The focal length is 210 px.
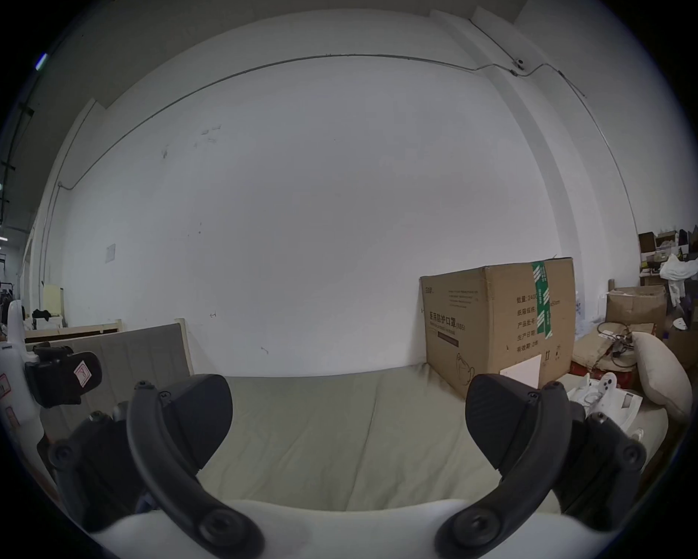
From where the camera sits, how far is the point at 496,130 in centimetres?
120.6

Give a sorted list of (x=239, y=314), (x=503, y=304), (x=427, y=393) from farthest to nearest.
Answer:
1. (x=239, y=314)
2. (x=427, y=393)
3. (x=503, y=304)

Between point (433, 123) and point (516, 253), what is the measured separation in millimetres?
1124

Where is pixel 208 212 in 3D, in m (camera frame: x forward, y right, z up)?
(1.157, -0.937, 0.443)

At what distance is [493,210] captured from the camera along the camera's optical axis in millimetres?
1185

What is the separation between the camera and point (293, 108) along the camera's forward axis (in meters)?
1.219

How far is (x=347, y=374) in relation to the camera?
108.6cm

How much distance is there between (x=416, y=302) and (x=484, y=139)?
4.655 feet

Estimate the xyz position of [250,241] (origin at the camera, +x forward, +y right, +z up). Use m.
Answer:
(1.153, -0.584, 0.224)

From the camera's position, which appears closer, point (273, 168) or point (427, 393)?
point (427, 393)

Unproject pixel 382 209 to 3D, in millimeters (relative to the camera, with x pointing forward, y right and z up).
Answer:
(1181, 196, 412)

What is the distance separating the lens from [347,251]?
1164 millimetres

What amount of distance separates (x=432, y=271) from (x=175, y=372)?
166.4 centimetres

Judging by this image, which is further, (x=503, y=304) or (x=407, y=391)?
(x=407, y=391)

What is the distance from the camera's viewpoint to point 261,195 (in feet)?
3.846

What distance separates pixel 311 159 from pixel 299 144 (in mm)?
168

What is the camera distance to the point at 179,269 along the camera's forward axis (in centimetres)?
112.8

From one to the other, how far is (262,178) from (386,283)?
1016 millimetres

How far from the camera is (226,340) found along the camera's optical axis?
1113 millimetres

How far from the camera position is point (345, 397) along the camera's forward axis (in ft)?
2.685

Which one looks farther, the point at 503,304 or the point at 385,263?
the point at 385,263

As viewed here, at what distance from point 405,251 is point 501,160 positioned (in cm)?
117.1

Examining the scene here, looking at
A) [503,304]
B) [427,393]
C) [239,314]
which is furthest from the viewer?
[239,314]
